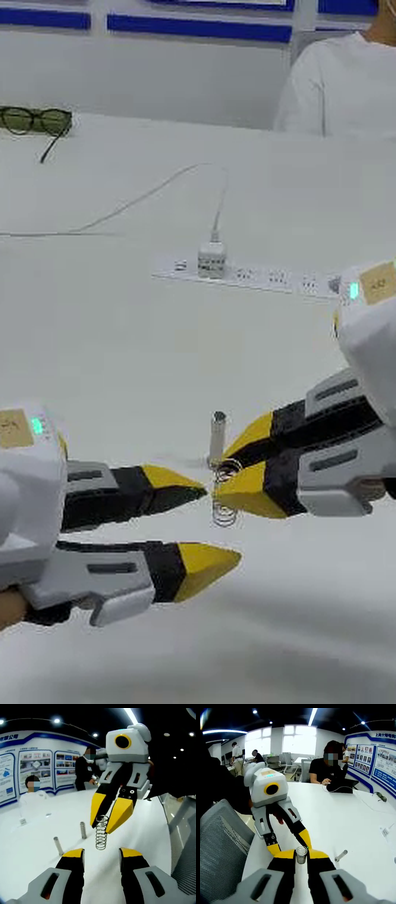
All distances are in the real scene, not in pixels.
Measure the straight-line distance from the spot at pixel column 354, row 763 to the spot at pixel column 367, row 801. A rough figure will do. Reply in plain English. Roughly 328 cm in a straight line.
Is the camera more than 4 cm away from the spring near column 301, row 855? Yes
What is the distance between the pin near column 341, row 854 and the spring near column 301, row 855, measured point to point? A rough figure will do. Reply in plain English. Straight line: 14 cm.
